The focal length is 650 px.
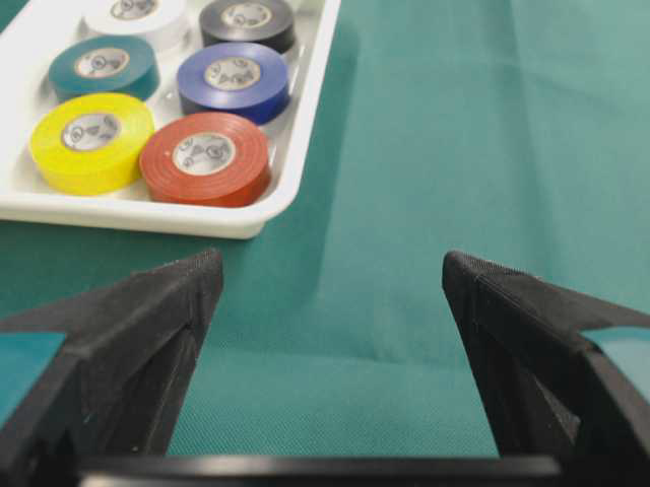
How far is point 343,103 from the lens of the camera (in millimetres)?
436

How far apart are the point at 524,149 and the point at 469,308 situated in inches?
11.13

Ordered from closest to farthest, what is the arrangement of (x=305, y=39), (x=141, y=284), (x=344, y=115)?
1. (x=141, y=284)
2. (x=344, y=115)
3. (x=305, y=39)

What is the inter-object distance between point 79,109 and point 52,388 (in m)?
0.354

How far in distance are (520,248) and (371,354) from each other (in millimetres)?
107

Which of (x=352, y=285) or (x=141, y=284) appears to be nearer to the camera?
(x=141, y=284)

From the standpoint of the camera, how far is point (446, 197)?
0.376m

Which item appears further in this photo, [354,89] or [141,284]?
[354,89]

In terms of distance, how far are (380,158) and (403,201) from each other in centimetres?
3.9

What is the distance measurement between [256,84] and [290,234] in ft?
0.394

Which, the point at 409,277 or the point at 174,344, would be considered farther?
the point at 409,277

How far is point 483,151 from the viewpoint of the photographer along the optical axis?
1.318ft

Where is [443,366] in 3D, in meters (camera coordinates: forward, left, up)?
(0.302, -0.060, -0.060)

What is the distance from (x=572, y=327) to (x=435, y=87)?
1.197ft

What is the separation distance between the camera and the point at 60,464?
8.7cm

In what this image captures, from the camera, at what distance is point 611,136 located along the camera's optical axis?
0.409m

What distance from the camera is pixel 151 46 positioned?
18.78 inches

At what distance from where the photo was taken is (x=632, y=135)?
409 millimetres

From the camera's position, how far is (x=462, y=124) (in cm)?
42.0

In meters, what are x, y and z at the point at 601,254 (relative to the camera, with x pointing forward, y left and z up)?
(0.345, -0.154, -0.008)

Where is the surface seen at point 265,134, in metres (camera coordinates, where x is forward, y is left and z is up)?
(0.417, 0.031, 0.068)

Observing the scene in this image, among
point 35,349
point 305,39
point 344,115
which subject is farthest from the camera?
point 305,39

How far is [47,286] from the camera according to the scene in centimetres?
34.0
